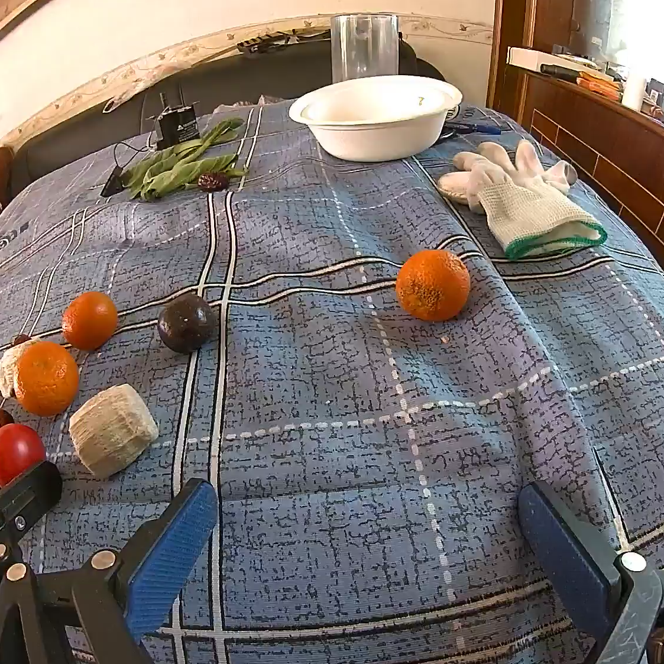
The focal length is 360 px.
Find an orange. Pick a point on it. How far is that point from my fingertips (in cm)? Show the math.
Where the fingertips would meet: pixel (369, 478), depth ≈ 12.9 cm
Orange: pixel (433, 283), depth ≈ 13.5 cm
Forward = object depth - fingertip depth = 13.5 - 12.9 = 0.6 cm
Right of the fingertips ≈ 2.5 cm
Down from the fingertips ≈ -7.3 cm
Straight-line distance = sqrt(forward^2 + right^2 + down^2) = sqrt(0.6^2 + 2.5^2 + (-7.3)^2) = 7.7 cm
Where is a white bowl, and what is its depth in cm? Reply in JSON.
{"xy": [367, 131], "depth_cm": 22.2}
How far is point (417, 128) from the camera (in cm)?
22.6
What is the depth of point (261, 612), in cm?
8.7
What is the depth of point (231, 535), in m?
0.101
